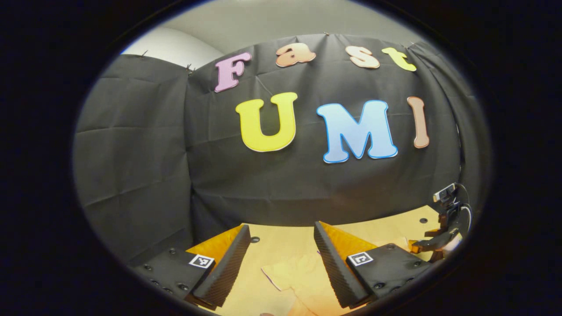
I need the actual distance from the cloth wall seen at (219, 175) to the table seen at (281, 239), not the on-screen one. Measure in cm. Digits only.
57.5
how much deeper in the frame is the cloth wall seen at (219, 175) than the table seen at (281, 239)
Measure in cm. Digits only.
24.2
Which one is closer up, point (381, 113) or point (187, 229)?
point (381, 113)
What's the 3D distance point (267, 117) to point (341, 87) (cm)? Digits only.
49.2
